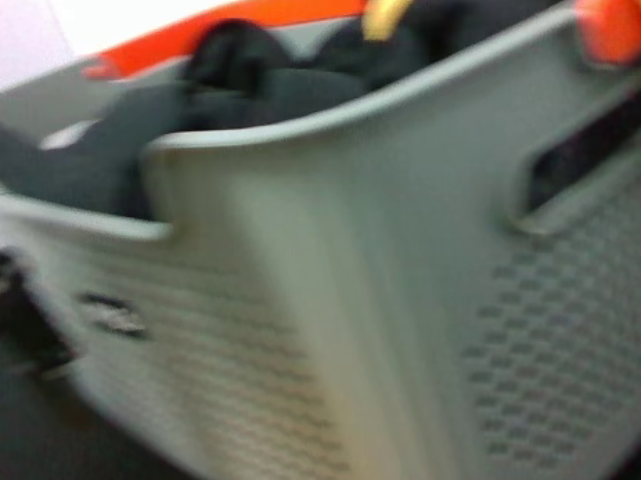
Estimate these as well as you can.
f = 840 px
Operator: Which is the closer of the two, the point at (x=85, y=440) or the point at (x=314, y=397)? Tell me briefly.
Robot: That would be the point at (x=314, y=397).
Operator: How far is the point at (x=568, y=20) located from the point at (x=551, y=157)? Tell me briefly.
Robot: Roughly 5.3 centimetres in a straight line.
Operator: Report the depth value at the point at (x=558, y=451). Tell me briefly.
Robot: Maybe 33.6 centimetres.
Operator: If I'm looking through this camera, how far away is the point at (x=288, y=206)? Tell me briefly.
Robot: I'd estimate 26.1 centimetres.
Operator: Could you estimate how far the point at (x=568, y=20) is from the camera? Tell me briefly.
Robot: Depth: 27.5 centimetres.
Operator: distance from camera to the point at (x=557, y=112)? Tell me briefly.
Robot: I'd estimate 28.7 centimetres.
